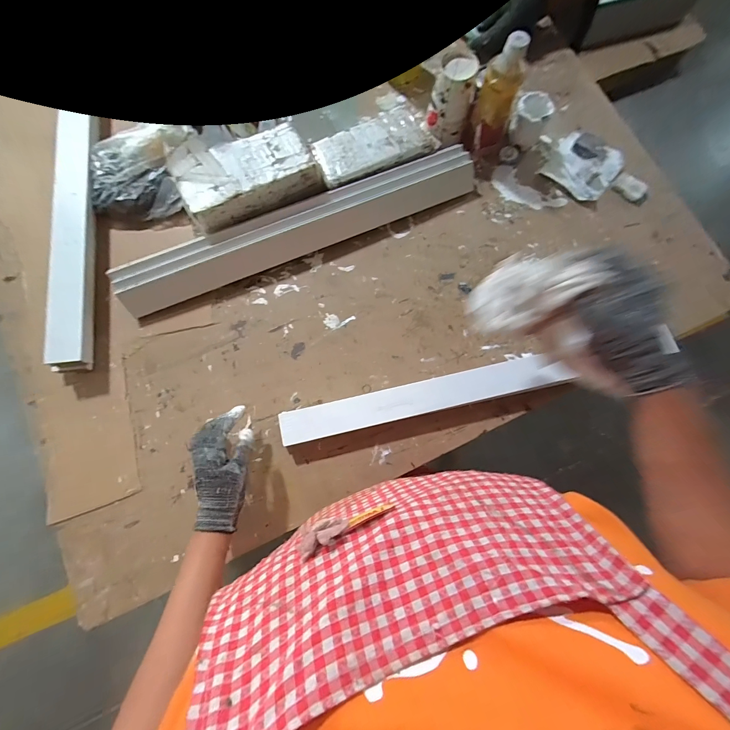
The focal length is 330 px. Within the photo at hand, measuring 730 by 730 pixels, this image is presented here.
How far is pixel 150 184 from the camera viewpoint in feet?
2.00

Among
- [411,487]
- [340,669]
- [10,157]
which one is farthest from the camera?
[10,157]

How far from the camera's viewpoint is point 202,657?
6.65 inches

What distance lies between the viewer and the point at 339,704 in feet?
0.47

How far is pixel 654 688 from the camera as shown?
13.5 cm

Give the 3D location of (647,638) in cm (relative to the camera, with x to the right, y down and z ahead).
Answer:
(12.6, 12.1, 14.9)

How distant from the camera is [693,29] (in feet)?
5.29

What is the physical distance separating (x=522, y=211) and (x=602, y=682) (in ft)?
2.29

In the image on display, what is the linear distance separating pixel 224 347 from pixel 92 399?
0.22m

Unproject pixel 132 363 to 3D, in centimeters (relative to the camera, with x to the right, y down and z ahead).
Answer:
(-39.4, -0.2, 56.6)

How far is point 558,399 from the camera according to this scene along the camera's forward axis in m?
1.44

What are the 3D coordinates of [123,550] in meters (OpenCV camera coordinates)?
(-0.362, 0.279, 0.502)

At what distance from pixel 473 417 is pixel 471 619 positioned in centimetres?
41.8

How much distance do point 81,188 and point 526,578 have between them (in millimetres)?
827

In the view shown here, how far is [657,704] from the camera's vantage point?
13.1 centimetres

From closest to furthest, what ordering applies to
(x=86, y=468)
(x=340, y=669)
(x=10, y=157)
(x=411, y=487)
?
(x=340, y=669) < (x=411, y=487) < (x=86, y=468) < (x=10, y=157)

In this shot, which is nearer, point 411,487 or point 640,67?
point 411,487

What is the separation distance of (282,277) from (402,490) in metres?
0.47

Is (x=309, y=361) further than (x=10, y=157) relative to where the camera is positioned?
No

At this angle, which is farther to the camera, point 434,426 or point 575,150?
point 575,150

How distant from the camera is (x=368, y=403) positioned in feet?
1.74

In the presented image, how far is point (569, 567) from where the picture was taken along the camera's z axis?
180mm

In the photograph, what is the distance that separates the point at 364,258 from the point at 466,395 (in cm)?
31.3
